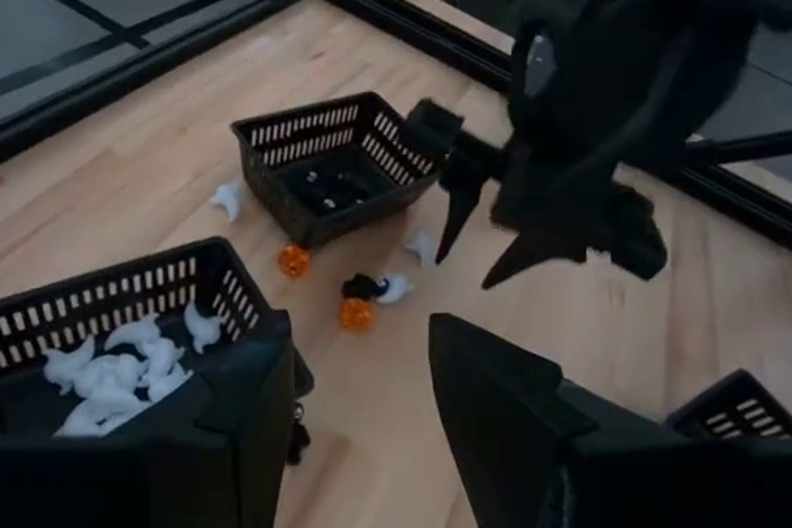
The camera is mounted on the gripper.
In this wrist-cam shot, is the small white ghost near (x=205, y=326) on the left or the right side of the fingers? left
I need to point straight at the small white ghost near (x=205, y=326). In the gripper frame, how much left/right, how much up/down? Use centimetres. It's 8.8 cm to the left and 9.6 cm down.
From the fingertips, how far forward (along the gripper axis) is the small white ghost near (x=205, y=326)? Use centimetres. 18.3 cm more.
